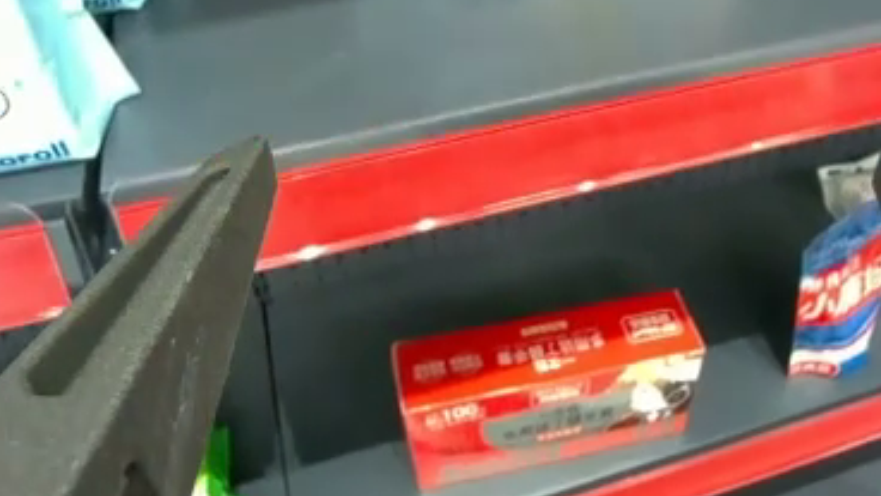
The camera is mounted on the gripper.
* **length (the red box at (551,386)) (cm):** 23.6
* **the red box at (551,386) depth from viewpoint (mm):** 601
